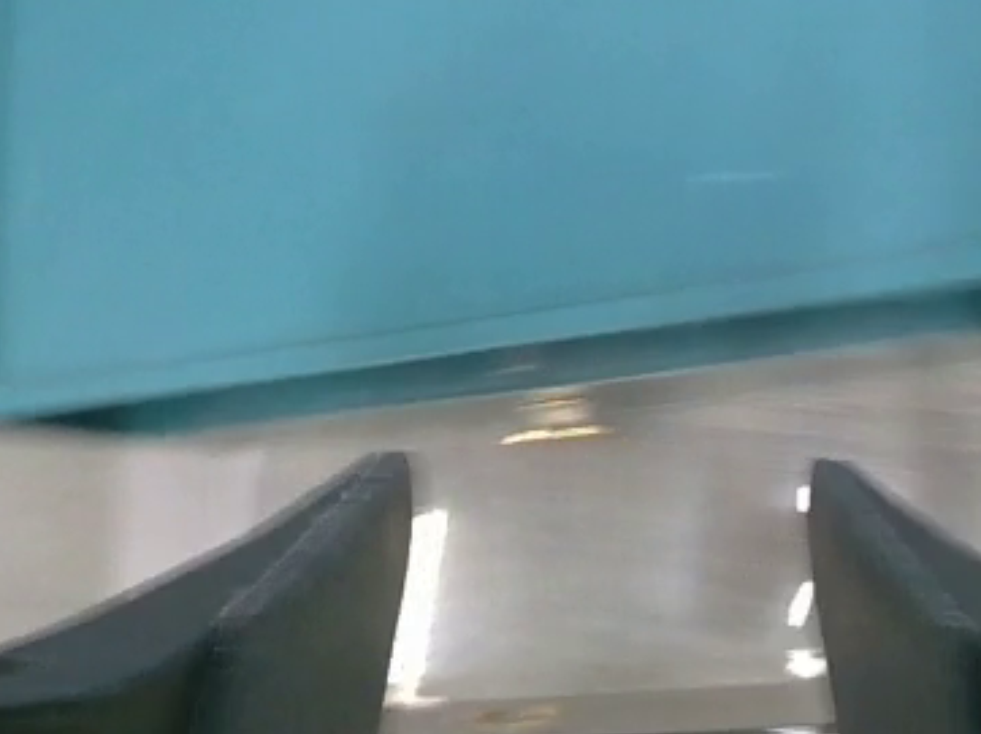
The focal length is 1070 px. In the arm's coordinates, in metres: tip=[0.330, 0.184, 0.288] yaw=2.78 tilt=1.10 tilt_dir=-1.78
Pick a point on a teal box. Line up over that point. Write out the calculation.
Teal box: pixel (399, 55)
Where the gripper would land: (815, 540)
Gap right in the picture ≈ -0.095 m
Gap up in the picture ≈ 0.130 m
Picture right, in the arm's axes = (cos(yaw), sin(yaw)) = (cos(2.78), sin(2.78)) = (-0.935, 0.354)
Picture up, in the arm's axes = (-sin(yaw), cos(yaw)) = (-0.354, -0.935)
Move = gap right * picture right + gap up * picture up = -0.095 * (-0.935, 0.354) + 0.130 * (-0.354, -0.935) = (0.043, -0.155) m
Goal = tip + move = (0.330, 0.184) + (0.043, -0.155) = (0.373, 0.029) m
Distance to move = sqrt(0.043^2 + (-0.155)^2) = 0.161 m
Lined up to begin with (within 0.02 m)? 0.161 >= 0.02, so no
